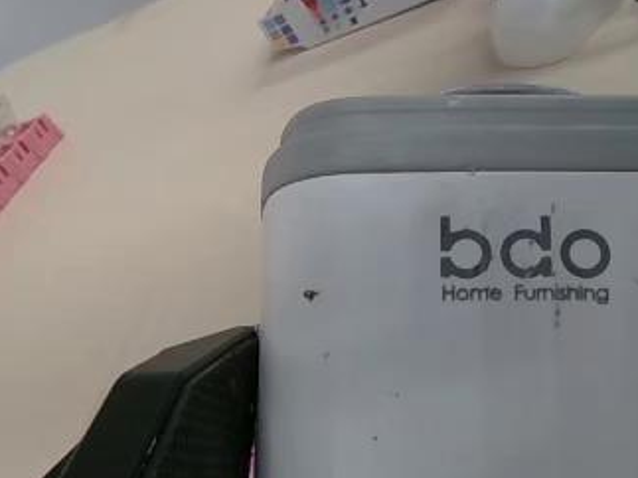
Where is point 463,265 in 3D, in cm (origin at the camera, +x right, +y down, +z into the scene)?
(1.6, 0.3, 8.7)

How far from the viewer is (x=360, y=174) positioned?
95 millimetres

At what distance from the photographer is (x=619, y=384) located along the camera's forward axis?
8.0 centimetres

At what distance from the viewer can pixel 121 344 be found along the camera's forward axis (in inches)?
13.32

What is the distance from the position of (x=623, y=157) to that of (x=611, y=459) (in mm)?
36

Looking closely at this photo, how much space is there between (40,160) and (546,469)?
571mm

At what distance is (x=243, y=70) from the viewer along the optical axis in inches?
20.98

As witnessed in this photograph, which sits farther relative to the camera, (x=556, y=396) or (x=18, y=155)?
(x=18, y=155)

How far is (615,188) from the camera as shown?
87 mm

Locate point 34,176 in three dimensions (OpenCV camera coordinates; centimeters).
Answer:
(-19.8, -4.2, 58.8)

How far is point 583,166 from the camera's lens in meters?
0.089

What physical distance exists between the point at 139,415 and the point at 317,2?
43.3 cm

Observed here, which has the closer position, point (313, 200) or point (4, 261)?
point (313, 200)

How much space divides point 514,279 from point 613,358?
14mm

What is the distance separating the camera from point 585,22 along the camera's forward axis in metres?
0.335

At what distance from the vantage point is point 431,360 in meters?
0.085

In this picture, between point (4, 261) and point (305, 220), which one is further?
point (4, 261)

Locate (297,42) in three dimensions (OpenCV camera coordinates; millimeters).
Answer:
(-12, -121, 497)

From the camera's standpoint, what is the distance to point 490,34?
39.1 centimetres

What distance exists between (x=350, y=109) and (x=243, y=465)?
1.82 inches

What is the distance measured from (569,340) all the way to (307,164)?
1.53 inches
